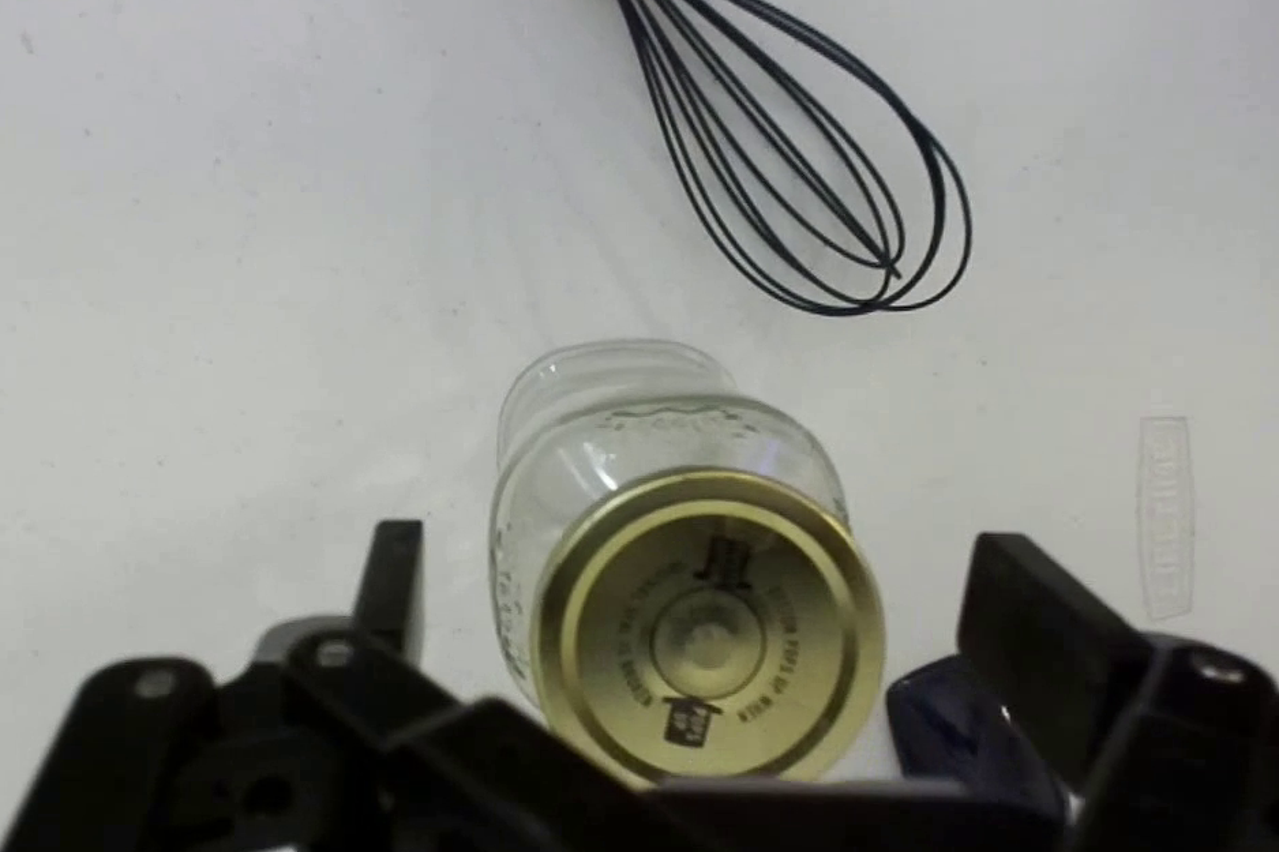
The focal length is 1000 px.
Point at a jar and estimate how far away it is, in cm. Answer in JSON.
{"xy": [678, 574], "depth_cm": 18.2}
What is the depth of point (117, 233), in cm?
34.3
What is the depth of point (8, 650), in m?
0.379
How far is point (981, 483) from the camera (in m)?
0.357
